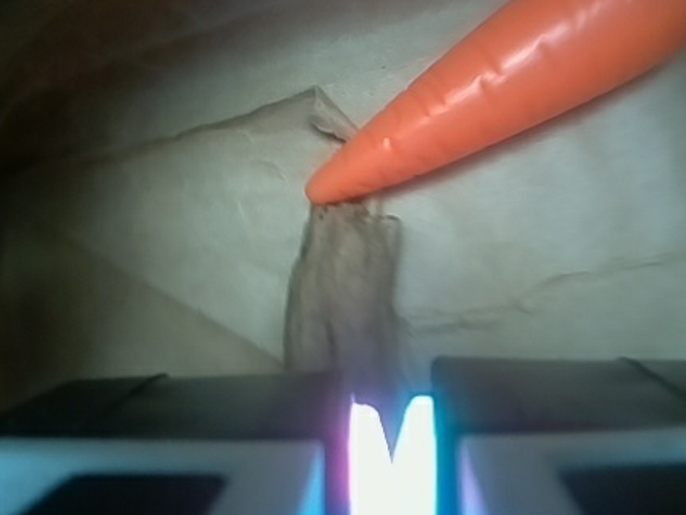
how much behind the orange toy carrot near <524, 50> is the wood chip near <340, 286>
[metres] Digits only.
0.024
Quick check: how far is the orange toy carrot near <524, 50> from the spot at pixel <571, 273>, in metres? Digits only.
0.055
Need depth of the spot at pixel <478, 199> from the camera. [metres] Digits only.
0.129
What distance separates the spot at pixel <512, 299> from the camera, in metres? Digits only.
0.129
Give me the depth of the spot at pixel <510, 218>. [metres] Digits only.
0.129
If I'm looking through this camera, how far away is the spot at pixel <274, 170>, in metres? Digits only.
0.132
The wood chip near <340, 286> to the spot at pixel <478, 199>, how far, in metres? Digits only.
0.040
